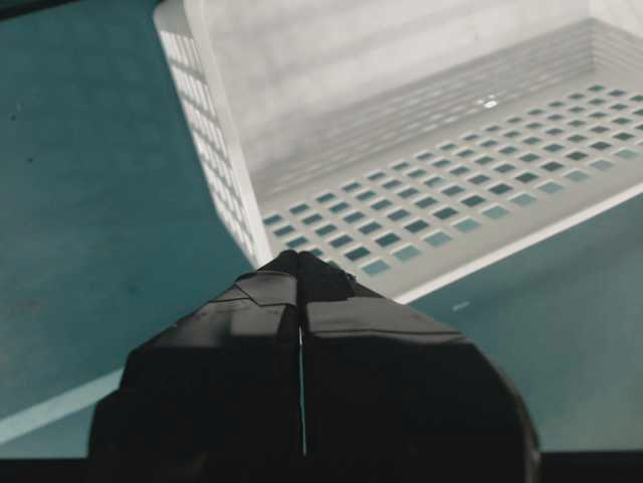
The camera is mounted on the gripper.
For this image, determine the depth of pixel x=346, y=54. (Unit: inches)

13.6 inches, roughly.

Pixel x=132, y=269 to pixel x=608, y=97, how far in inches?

They're about 11.3 inches apart.

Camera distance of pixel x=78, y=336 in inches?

It's roughly 13.0 inches from the lens.

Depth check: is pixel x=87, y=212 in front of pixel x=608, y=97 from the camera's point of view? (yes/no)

Yes.

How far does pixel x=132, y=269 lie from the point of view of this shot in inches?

The camera is 13.1 inches from pixel x=132, y=269.

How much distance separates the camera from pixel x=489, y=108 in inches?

The depth is 15.4 inches.

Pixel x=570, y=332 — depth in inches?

It's 19.0 inches away.

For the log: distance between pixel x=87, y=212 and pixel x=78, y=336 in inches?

Straight line: 2.6 inches.

